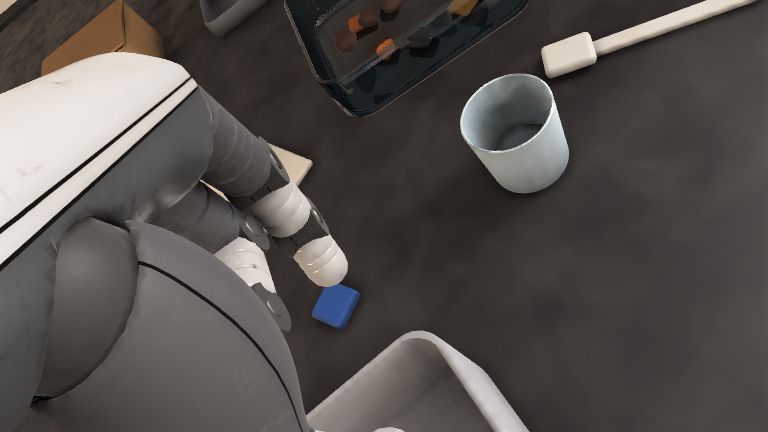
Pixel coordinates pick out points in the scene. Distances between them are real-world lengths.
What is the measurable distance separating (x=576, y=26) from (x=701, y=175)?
150 millimetres

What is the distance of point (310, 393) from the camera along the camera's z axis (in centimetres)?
37.3

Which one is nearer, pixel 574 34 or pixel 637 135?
pixel 637 135

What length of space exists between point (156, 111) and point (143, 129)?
0.033ft

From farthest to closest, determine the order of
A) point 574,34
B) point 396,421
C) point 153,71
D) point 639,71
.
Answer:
point 574,34
point 639,71
point 396,421
point 153,71

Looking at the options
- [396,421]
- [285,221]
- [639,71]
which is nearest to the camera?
[285,221]

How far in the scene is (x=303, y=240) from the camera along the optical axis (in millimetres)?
246

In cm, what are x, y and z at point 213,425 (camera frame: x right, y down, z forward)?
(-3.1, 3.9, 10.5)

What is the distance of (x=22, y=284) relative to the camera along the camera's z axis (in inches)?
3.20

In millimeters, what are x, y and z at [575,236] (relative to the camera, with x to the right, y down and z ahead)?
(113, 12, 336)

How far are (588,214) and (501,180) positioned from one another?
0.184 ft

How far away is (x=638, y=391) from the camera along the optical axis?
28.3 centimetres

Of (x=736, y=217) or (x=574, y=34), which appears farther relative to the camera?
(x=574, y=34)

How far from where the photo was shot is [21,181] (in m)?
0.090

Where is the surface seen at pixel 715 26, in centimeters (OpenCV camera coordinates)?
(20.7, -11.8, 35.5)

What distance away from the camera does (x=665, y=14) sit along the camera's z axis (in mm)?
376

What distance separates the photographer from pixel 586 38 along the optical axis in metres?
0.386

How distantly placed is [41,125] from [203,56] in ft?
1.918

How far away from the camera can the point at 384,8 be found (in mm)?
483

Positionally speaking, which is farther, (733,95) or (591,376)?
(733,95)

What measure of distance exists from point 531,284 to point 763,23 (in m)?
0.210

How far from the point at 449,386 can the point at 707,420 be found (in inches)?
5.05

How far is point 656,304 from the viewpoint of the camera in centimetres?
29.8
